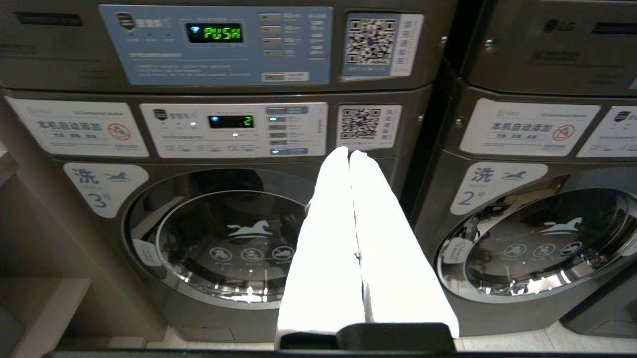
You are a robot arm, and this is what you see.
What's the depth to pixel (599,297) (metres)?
1.066 metres

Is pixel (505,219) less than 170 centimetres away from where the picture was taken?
Yep

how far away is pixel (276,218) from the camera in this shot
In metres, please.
0.700 metres

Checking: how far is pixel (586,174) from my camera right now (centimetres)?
62.8 centimetres

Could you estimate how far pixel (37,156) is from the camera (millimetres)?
590 millimetres

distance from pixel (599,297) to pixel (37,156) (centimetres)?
157.5 centimetres

